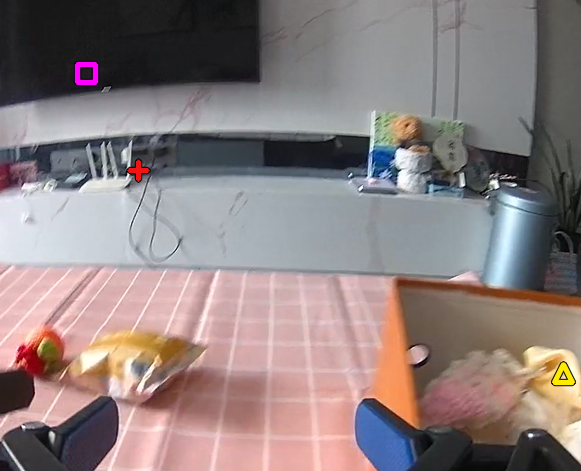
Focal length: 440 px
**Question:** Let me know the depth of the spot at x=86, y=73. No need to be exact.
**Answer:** 1.5 metres

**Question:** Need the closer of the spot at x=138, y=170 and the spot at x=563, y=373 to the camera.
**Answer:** the spot at x=563, y=373

